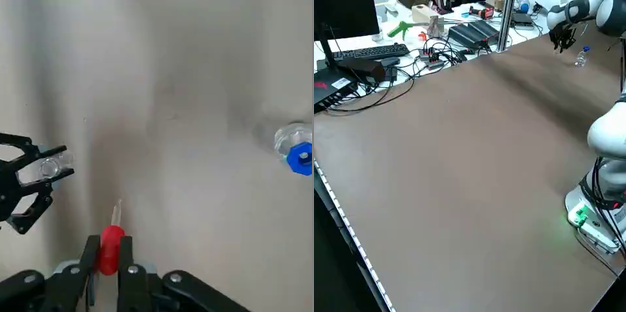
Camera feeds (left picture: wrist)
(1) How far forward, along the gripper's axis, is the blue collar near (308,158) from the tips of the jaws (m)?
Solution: roughly 0.133 m
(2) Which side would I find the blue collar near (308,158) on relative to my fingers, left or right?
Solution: right
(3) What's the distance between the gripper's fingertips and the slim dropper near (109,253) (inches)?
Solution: roughly 0.6 in
